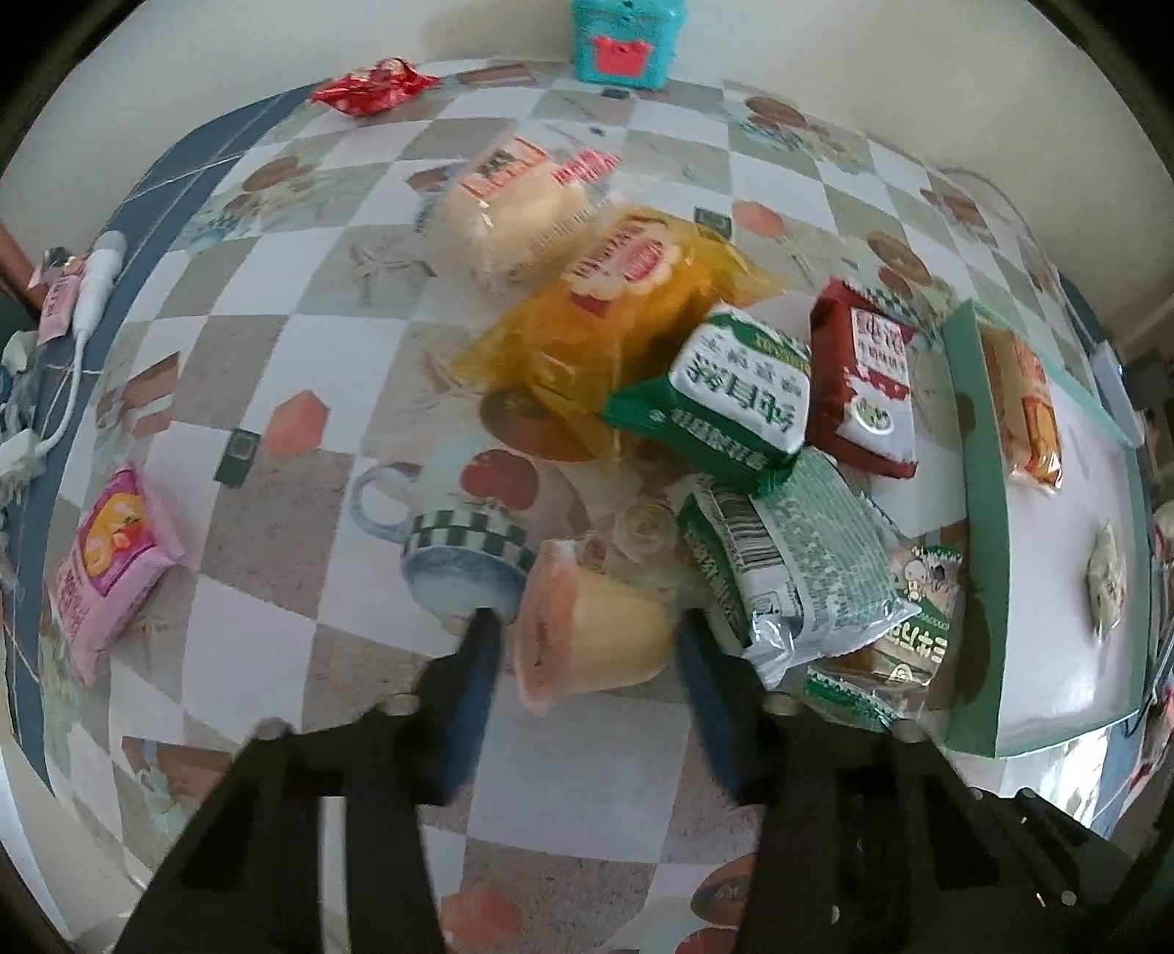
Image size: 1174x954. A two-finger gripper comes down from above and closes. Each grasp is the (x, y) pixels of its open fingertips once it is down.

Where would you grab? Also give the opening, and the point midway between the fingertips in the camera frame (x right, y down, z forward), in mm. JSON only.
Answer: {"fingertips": [[544, 736], [599, 523]], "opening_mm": 67, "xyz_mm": [-4, 37, 130]}

